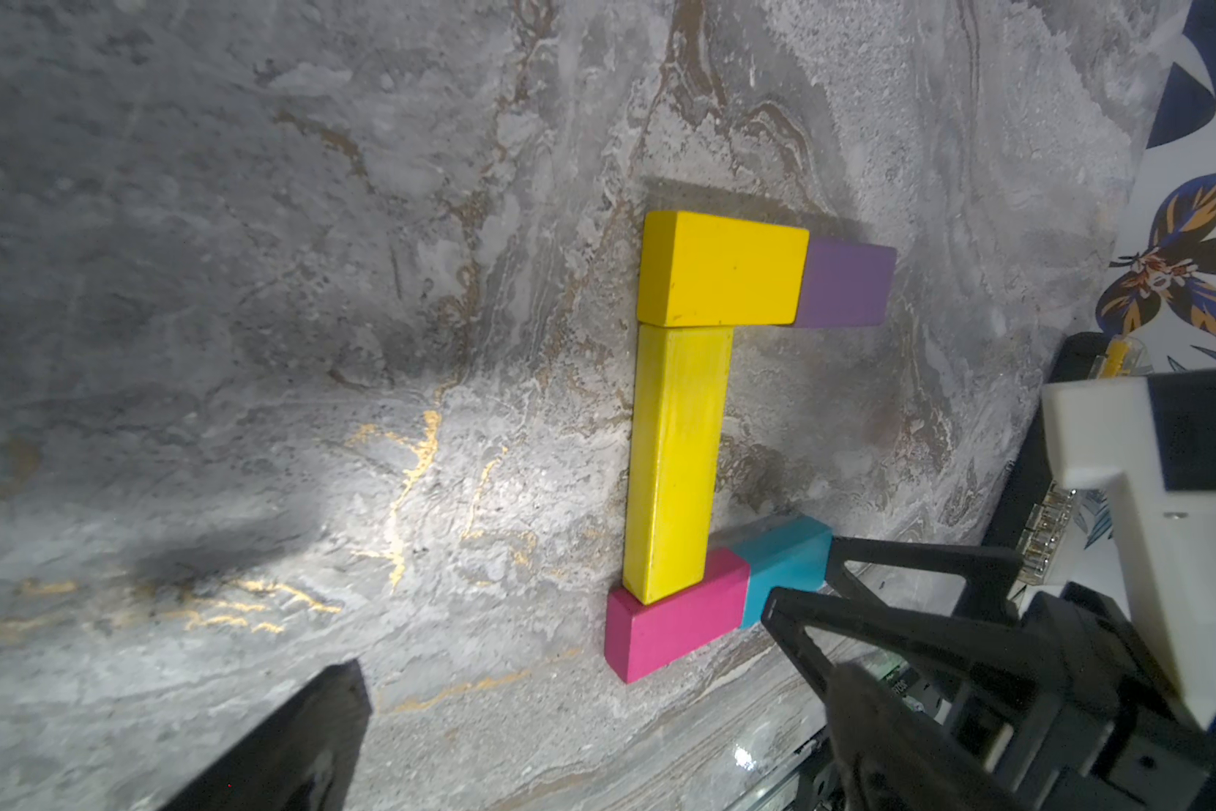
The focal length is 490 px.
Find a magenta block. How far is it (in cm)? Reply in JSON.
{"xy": [657, 633], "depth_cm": 17.6}
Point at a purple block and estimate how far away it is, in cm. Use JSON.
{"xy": [848, 276], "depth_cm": 18.3}
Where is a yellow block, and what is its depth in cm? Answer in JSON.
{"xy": [720, 269], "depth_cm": 14.7}
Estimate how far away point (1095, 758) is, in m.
0.14
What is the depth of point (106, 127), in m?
0.08
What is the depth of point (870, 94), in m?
0.19
